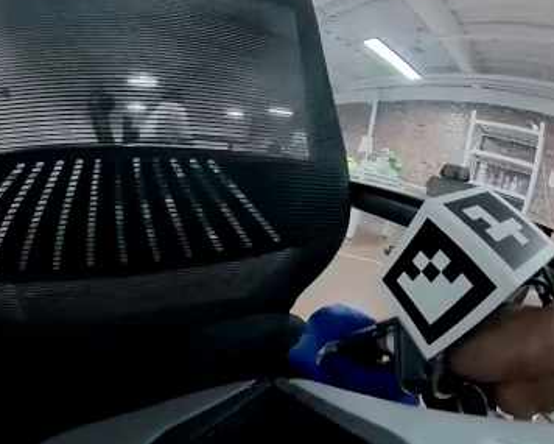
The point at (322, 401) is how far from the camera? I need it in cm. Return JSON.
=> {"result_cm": 7}
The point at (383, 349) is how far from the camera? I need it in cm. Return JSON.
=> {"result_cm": 16}
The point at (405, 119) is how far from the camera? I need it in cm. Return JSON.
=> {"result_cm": 416}
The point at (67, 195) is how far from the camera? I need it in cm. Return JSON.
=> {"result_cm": 16}
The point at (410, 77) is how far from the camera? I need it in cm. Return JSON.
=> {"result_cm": 323}
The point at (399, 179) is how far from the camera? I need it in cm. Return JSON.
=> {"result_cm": 285}
